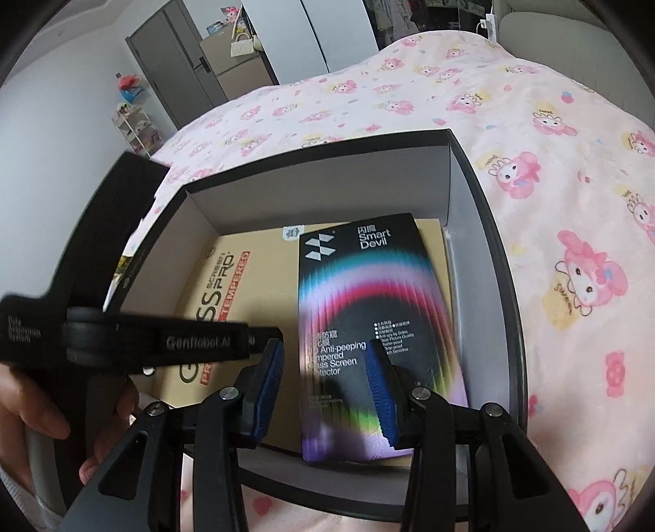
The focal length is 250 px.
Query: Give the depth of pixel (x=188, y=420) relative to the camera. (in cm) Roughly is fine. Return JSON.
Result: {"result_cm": 7}
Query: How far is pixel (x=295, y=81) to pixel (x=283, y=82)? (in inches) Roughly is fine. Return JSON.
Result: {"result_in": 4}
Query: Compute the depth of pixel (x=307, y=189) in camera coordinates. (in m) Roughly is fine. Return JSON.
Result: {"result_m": 0.23}
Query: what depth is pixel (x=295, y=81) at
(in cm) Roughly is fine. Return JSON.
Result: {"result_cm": 143}
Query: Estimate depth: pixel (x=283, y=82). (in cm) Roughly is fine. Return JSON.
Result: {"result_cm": 144}
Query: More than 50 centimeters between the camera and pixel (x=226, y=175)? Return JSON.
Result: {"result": false}
